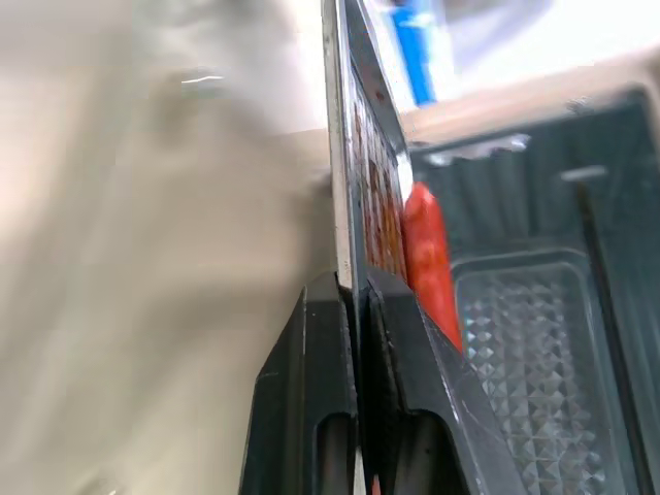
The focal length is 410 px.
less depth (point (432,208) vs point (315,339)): point (315,339)
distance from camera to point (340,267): 79 millimetres
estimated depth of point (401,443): 58 millimetres
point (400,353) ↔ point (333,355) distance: 10 millimetres
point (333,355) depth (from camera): 63 millimetres
